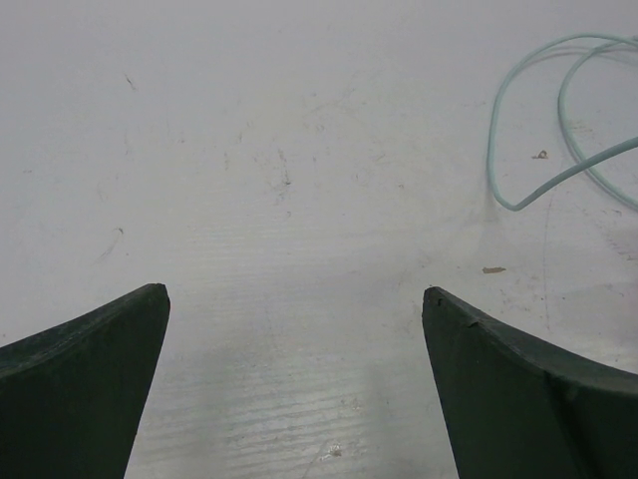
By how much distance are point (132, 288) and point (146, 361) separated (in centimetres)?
10.0

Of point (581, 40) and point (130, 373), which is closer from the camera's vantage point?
point (130, 373)

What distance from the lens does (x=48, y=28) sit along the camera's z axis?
313 millimetres

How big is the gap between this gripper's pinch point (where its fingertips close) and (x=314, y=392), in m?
0.071

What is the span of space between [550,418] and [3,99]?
343 millimetres

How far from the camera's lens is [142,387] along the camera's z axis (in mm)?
125

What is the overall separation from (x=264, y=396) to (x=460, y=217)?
0.145 meters

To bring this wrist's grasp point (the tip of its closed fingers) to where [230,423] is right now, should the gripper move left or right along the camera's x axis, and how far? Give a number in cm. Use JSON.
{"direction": "left", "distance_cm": 3.1}

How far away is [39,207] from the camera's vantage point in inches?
9.41

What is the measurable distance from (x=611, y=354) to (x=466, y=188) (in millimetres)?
113

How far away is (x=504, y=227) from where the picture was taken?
247 millimetres

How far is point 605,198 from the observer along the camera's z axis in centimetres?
26.0

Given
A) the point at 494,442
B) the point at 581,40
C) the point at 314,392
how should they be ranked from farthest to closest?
1. the point at 581,40
2. the point at 314,392
3. the point at 494,442

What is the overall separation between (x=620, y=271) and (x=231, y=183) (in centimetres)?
22.2

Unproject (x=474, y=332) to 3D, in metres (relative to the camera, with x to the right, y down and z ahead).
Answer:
(0.036, 0.022, 0.101)

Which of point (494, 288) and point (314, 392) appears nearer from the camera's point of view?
point (314, 392)

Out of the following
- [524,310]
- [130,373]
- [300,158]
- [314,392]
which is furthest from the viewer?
[300,158]

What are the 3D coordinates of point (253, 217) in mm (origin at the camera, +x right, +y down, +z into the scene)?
(-37, -13, 243)

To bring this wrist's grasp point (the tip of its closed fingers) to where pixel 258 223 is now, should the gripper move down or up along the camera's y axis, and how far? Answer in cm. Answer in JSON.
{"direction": "up", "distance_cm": 2.8}

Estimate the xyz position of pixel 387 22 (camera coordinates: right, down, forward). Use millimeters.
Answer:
(52, -167, 333)

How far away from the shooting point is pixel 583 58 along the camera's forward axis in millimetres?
322

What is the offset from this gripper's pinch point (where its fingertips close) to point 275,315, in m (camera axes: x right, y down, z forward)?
(-0.013, 0.019, 0.066)

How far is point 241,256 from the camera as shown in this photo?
23.0 cm

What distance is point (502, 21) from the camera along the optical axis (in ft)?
1.115

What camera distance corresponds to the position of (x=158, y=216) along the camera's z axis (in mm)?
240

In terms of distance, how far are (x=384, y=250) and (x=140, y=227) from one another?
13.5 cm
